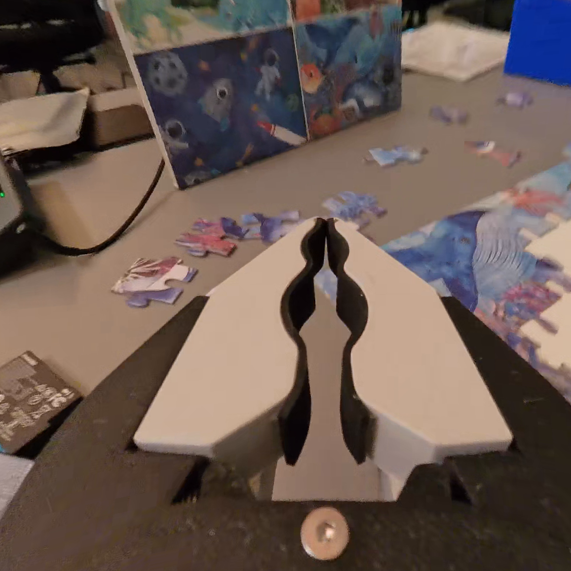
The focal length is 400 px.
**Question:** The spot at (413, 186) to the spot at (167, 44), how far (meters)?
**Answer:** 0.234 m

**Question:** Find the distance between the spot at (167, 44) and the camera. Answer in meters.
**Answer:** 0.310 m

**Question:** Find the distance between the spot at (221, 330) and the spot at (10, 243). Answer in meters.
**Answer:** 0.260 m

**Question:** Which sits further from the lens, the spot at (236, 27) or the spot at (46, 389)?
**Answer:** the spot at (236, 27)

